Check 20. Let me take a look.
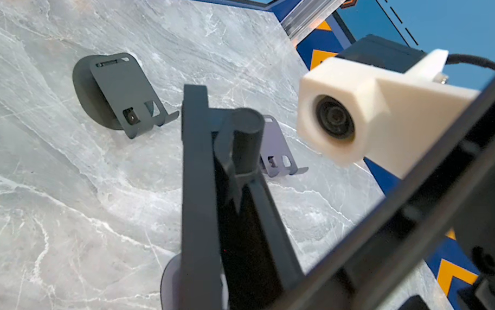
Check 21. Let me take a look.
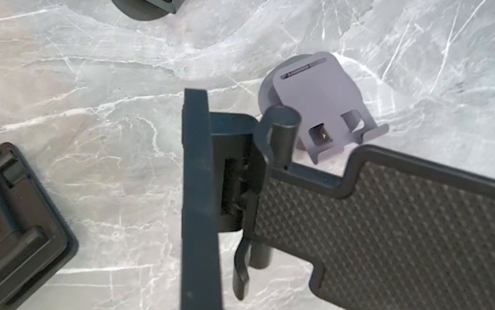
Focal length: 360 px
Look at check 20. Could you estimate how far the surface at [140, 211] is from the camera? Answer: 0.304 m.
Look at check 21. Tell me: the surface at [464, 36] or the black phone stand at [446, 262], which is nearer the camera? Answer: The black phone stand at [446, 262].
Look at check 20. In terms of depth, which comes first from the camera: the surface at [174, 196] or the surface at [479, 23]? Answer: The surface at [174, 196].
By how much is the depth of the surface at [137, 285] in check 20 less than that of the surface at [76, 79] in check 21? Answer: 0.044 m.
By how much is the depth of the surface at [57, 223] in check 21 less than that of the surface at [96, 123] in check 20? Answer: 0.053 m.
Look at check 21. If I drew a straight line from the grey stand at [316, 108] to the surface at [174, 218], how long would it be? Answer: 0.136 m.
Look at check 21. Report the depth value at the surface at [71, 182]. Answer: 0.288 m.
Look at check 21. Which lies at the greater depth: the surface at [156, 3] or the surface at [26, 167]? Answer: The surface at [156, 3].
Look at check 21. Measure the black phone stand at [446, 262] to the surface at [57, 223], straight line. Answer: 0.244 m.
